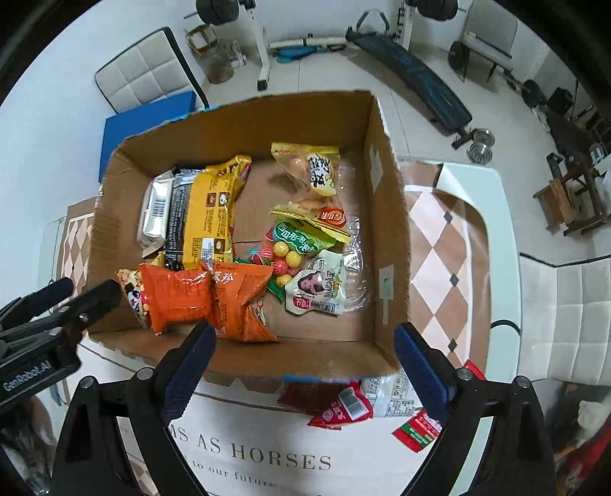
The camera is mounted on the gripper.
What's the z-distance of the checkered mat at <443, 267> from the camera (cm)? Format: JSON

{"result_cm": 25.6}

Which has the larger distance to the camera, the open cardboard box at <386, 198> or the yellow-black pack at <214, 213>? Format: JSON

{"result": "yellow-black pack"}

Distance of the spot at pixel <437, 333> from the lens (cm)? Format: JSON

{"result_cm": 24.3}

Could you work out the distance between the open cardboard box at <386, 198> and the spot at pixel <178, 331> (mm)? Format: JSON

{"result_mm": 281}

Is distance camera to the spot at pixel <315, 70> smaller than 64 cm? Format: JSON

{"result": false}

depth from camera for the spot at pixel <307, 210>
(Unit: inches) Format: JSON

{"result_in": 9.1}

